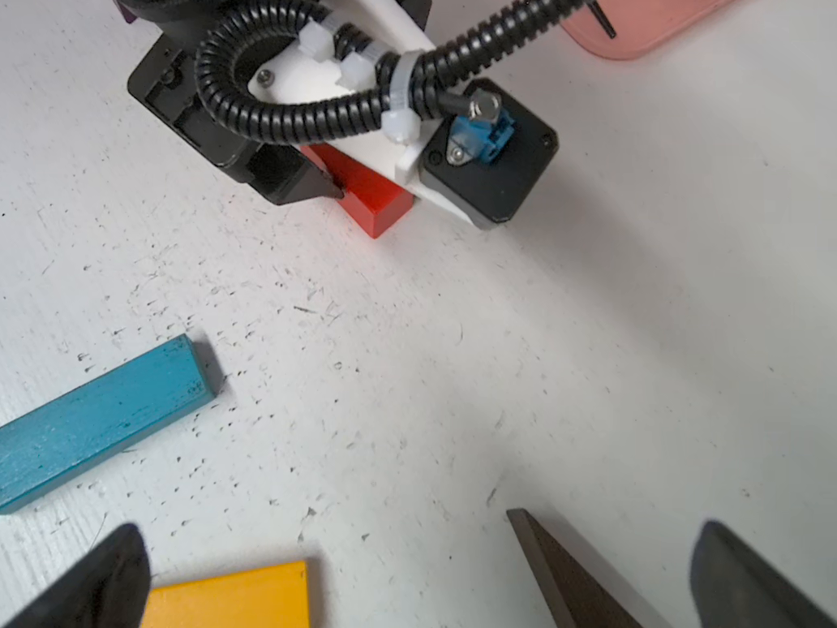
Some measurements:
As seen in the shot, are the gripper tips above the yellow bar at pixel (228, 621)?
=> Yes.
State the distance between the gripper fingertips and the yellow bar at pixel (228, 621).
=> The gap is 6.2 inches.
